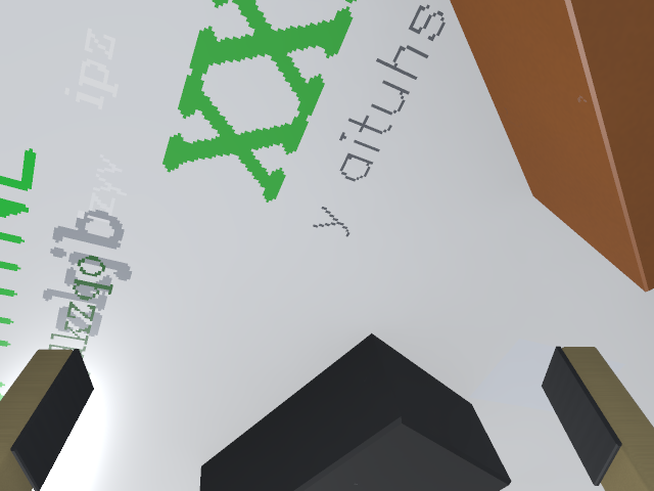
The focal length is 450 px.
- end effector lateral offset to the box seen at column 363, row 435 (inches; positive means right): 0.3
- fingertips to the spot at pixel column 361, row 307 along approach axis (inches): 0.5
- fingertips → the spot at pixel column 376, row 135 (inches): 1.9
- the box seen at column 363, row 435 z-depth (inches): 3.6
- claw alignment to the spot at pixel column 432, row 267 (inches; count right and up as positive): (1.0, 0.6)
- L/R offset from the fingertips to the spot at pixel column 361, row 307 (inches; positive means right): 0.4
